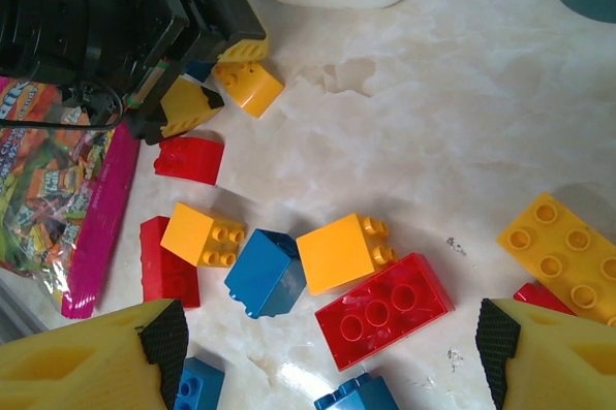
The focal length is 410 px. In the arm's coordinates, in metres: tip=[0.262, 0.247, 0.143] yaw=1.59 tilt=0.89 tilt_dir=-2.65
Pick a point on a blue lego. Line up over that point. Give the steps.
Blue lego: at (201, 383)
Spot straight below the gripper: (454, 308)
Offset right in the picture: about -0.156 m
Offset up in the picture: about -0.044 m
Picture right, in the arm's axes = (cos(yaw), sin(yaw)) = (cos(1.59), sin(1.59)) = (-0.019, 1.000)
Picture up, in the arm's axes = (-sin(yaw), cos(yaw)) = (-1.000, -0.019)
Move = offset right * picture right + offset up * picture up = -0.156 * (-0.019, 1.000) + (-0.044) * (-1.000, -0.019) = (0.047, -0.155) m
Goal = tip + move = (0.262, 0.247) + (0.047, -0.155) = (0.309, 0.092) m
Distance to move = sqrt(0.047^2 + (-0.155)^2) = 0.162 m
Lined up before the move (within 0.02 m)? 0.162 >= 0.02, so no
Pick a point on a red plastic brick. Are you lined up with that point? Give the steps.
Red plastic brick: at (405, 296)
Spot straight below the gripper: (454, 308)
Offset right in the picture: about -0.022 m
Offset up in the picture: about 0.005 m
Picture right, in the arm's axes = (cos(yaw), sin(yaw)) = (cos(1.59), sin(1.59)) = (-0.019, 1.000)
Picture up, in the arm's axes = (-sin(yaw), cos(yaw)) = (-1.000, -0.019)
Move = offset right * picture right + offset up * picture up = -0.022 * (-0.019, 1.000) + 0.005 * (-1.000, -0.019) = (-0.005, -0.022) m
Goal = tip + move = (0.262, 0.247) + (-0.005, -0.022) = (0.257, 0.225) m
Distance to move = sqrt((-0.005)^2 + (-0.022)^2) = 0.023 m
Lined up (within 0.02 m)? 0.023 >= 0.02, so no
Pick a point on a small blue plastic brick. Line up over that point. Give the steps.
Small blue plastic brick: at (265, 280)
Spot straight below the gripper: (454, 308)
Offset right in the picture: about -0.099 m
Offset up in the picture: about 0.015 m
Picture right, in the arm's axes = (cos(yaw), sin(yaw)) = (cos(1.59), sin(1.59)) = (-0.019, 1.000)
Picture up, in the arm's axes = (-sin(yaw), cos(yaw)) = (-1.000, -0.019)
Move = offset right * picture right + offset up * picture up = -0.099 * (-0.019, 1.000) + 0.015 * (-1.000, -0.019) = (-0.013, -0.099) m
Goal = tip + move = (0.262, 0.247) + (-0.013, -0.099) = (0.249, 0.148) m
Distance to move = sqrt((-0.013)^2 + (-0.099)^2) = 0.100 m
Lined up before the move (within 0.02 m)? 0.100 >= 0.02, so no
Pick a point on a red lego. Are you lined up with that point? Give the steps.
Red lego: at (189, 157)
Spot straight below the gripper: (454, 308)
Offset right in the picture: about -0.181 m
Offset up in the picture: about 0.105 m
Picture right, in the arm's axes = (cos(yaw), sin(yaw)) = (cos(1.59), sin(1.59)) = (-0.019, 1.000)
Picture up, in the arm's axes = (-sin(yaw), cos(yaw)) = (-1.000, -0.019)
Move = offset right * picture right + offset up * picture up = -0.181 * (-0.019, 1.000) + 0.105 * (-1.000, -0.019) = (-0.102, -0.183) m
Goal = tip + move = (0.262, 0.247) + (-0.102, -0.183) = (0.160, 0.064) m
Distance to move = sqrt((-0.102)^2 + (-0.183)^2) = 0.210 m
Lined up (within 0.02 m)? 0.210 >= 0.02, so no
